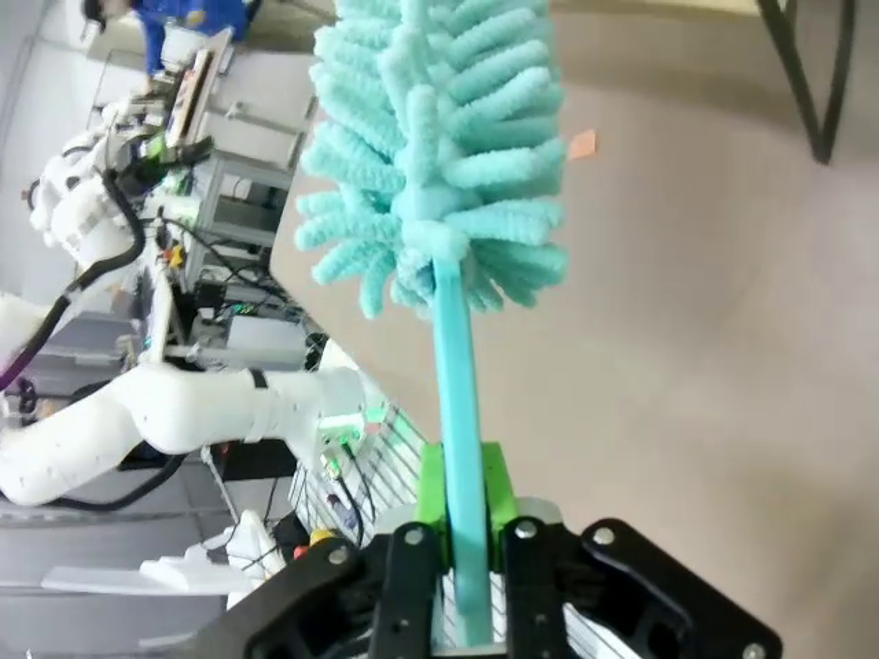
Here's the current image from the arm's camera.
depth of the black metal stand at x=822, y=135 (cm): 25
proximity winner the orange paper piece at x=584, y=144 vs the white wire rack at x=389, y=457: orange paper piece
